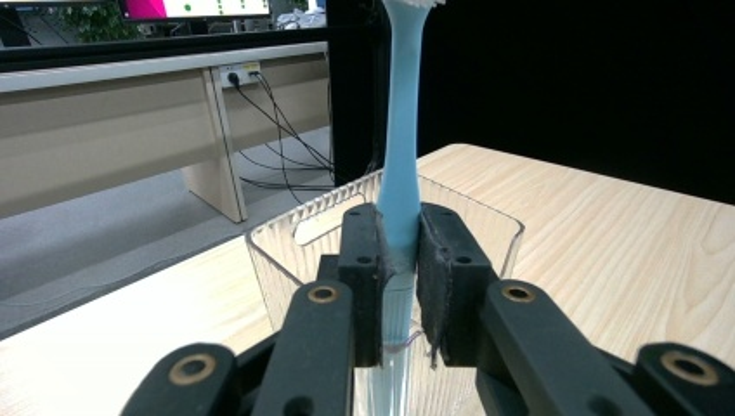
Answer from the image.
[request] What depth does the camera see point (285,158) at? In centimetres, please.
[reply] 210.9 centimetres
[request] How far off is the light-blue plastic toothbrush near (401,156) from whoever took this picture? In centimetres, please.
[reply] 9.6 centimetres
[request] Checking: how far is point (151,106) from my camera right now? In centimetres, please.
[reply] 127.9 centimetres
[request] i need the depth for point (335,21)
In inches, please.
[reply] 47.7 inches
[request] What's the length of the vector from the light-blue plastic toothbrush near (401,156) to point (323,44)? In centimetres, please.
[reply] 157.3 centimetres
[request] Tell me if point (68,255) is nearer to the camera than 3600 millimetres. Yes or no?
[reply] yes
